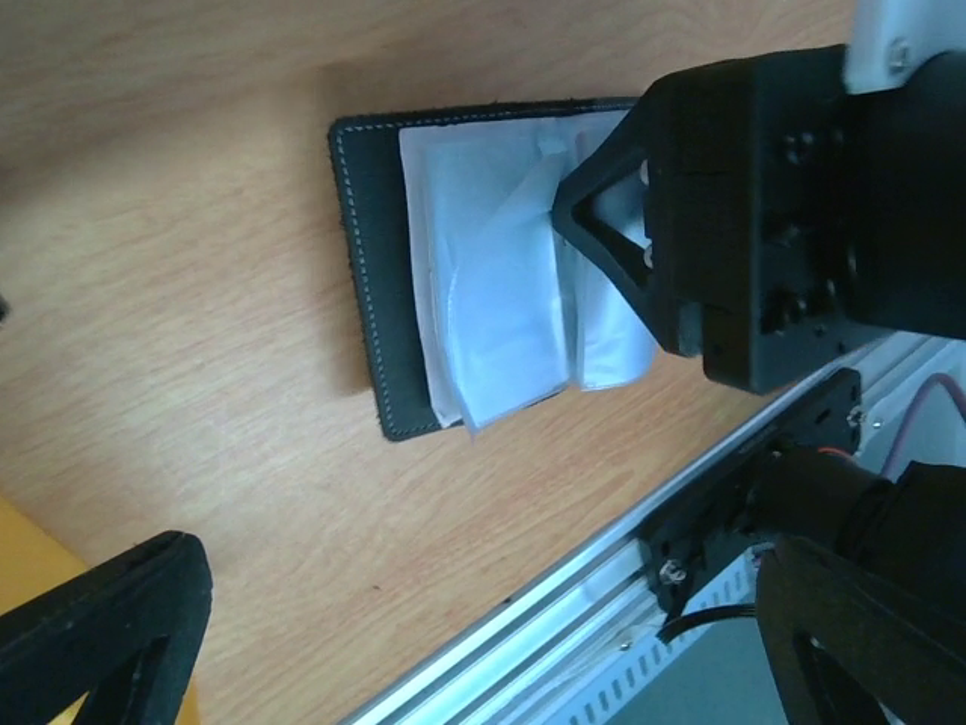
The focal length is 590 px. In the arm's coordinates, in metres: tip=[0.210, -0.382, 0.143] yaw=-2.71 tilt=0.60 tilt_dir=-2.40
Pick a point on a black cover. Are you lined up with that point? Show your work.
Black cover: at (364, 142)
Spot straight below the gripper: (274, 366)
Gap right in the image ≈ 0.029 m
Gap up in the image ≈ 0.073 m
Image right, in the arm's axes = (cos(yaw), sin(yaw)) = (cos(-2.71), sin(-2.71)) = (-0.908, -0.418)
Image up, in the arm's axes = (-sin(yaw), cos(yaw)) = (0.418, -0.908)
Move = gap right · image right + gap up · image up = 0.029 · (-0.908, -0.418) + 0.073 · (0.418, -0.908) = (0.004, -0.078) m
Target = tip + move = (0.210, -0.382) + (0.004, -0.078) = (0.214, -0.460) m
Distance to move = √(0.004² + (-0.078)²) = 0.078 m
Lined up (within 0.02 m)? 0.078 ≥ 0.02, so no
